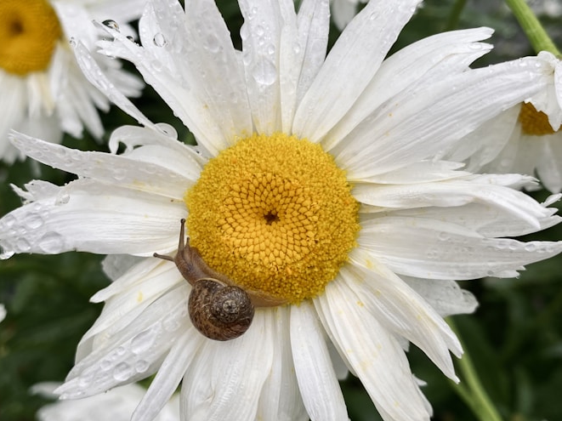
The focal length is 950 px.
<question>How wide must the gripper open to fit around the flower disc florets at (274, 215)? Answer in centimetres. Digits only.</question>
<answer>3</answer>
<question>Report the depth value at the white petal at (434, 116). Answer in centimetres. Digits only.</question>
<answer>15</answer>
